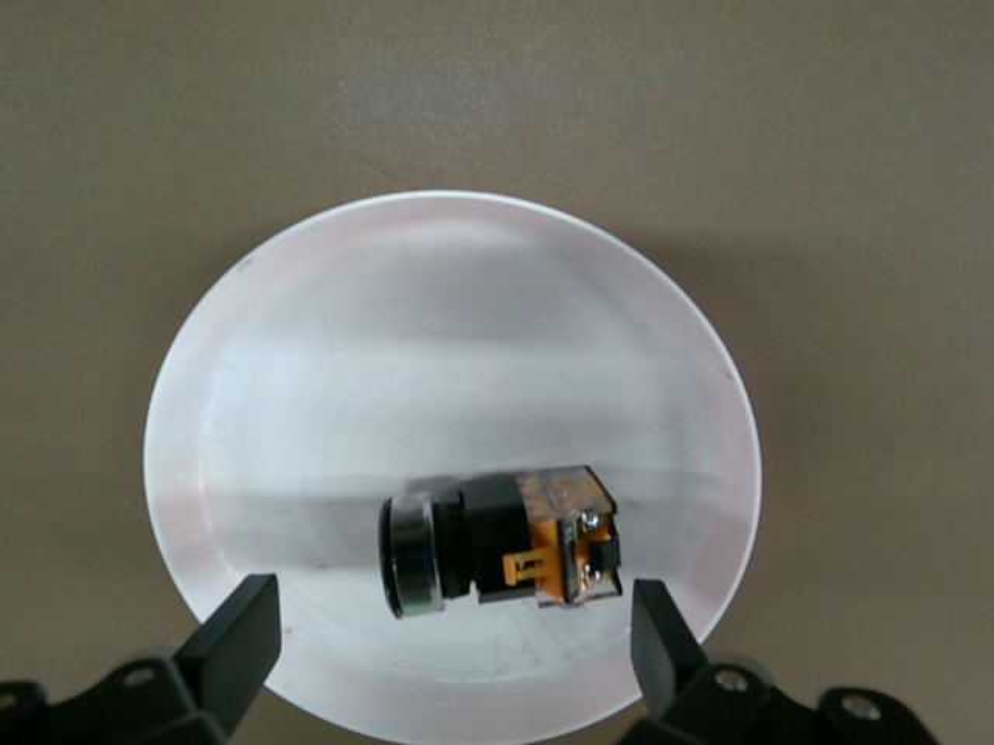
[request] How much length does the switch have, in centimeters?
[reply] 6.6 cm
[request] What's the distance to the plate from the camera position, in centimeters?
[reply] 18.4 cm
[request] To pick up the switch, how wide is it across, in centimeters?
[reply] 4.0 cm
